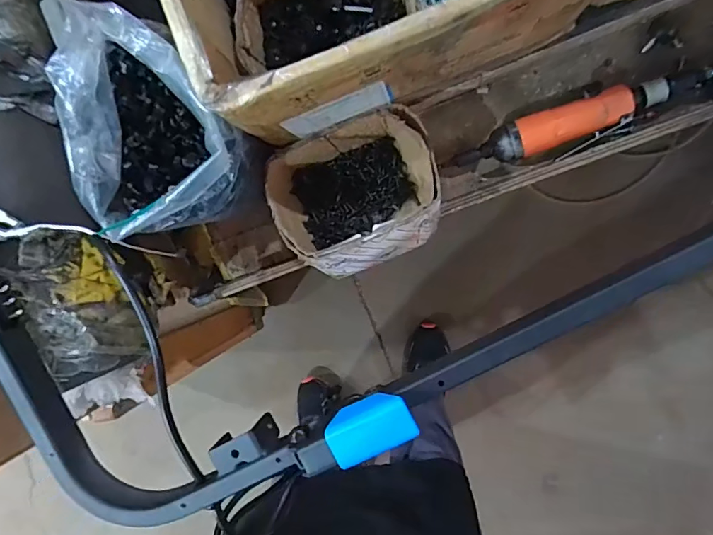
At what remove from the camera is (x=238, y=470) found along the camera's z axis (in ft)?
1.131

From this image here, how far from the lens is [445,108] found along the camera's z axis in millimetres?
562

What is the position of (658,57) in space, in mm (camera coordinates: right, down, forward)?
(328, -228, 531)

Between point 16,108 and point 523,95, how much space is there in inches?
19.54

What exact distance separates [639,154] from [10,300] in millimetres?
1211

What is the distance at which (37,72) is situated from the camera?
41.3cm

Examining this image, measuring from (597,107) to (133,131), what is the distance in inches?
18.17

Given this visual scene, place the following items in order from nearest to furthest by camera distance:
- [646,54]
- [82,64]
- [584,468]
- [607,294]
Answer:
[607,294] → [82,64] → [646,54] → [584,468]

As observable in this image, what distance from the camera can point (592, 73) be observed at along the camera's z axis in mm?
543

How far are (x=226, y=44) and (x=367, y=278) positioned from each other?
0.843 metres

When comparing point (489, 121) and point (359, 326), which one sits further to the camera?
point (359, 326)

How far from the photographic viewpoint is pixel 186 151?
0.471 metres

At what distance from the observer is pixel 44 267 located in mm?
400

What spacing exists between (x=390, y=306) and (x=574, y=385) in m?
0.494

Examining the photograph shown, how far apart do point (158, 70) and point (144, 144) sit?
0.281 feet

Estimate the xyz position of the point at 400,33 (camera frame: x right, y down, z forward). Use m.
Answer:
(0.032, -0.167, 0.349)

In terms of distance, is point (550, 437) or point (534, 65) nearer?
point (534, 65)

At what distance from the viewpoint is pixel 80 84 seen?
0.408 meters

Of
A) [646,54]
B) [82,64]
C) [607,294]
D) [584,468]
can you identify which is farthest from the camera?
[584,468]

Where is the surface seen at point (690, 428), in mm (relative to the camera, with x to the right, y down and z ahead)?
(802, 387, 1173)

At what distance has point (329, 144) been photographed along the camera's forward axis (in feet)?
1.725

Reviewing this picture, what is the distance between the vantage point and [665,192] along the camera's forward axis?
121.4 cm

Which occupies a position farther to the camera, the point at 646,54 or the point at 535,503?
the point at 535,503
